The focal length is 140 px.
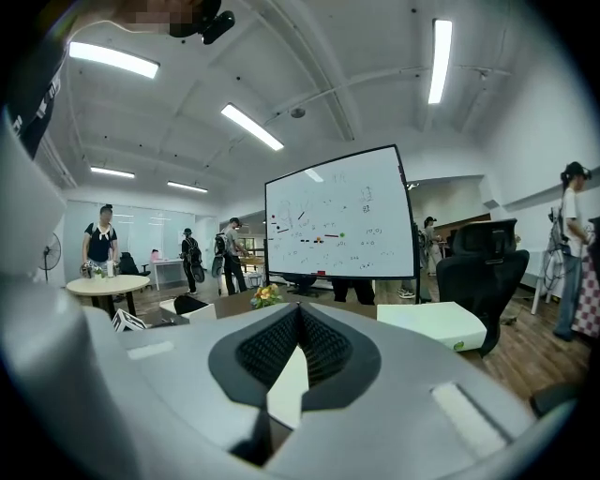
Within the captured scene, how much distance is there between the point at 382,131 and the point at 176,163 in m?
5.389

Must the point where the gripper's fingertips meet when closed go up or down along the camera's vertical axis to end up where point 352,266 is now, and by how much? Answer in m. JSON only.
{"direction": "down", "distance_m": 0.154}

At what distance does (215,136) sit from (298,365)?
13.483ft

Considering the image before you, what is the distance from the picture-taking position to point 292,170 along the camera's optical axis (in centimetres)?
348.4

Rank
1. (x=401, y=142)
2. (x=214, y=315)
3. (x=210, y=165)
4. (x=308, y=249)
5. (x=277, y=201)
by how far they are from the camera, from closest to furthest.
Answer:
1. (x=214, y=315)
2. (x=308, y=249)
3. (x=277, y=201)
4. (x=401, y=142)
5. (x=210, y=165)

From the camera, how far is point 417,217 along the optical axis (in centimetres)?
363.7

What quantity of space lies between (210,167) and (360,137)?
4.352m

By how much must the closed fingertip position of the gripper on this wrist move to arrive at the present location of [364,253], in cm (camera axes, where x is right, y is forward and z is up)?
(42.3, 77.9, -6.1)

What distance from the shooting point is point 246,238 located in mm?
4661

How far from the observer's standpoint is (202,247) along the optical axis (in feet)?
16.749

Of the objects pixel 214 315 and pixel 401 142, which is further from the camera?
pixel 401 142

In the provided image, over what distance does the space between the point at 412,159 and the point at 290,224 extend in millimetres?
2819

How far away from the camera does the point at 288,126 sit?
259.3cm

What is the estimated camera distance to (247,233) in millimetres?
4682

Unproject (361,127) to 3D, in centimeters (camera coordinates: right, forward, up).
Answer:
(127.3, 242.5, 231.5)

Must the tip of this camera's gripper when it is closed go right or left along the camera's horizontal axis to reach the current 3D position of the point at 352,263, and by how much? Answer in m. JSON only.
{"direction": "right", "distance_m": 0.359}

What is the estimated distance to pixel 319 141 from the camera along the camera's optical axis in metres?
3.106

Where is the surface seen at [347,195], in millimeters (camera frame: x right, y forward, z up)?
(326, 953, 289)

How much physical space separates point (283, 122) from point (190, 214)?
13.933 ft

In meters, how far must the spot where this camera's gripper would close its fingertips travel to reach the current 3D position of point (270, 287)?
0.554

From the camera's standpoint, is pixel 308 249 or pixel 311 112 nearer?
pixel 308 249

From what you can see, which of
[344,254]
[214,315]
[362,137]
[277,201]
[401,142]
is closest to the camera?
[214,315]

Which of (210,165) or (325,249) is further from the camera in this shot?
(210,165)

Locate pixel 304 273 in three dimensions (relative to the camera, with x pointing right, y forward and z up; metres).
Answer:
(0.024, 1.113, -0.297)

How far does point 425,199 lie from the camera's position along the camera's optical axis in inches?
135.08

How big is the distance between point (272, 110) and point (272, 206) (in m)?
2.302

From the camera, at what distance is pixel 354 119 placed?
2.167 meters
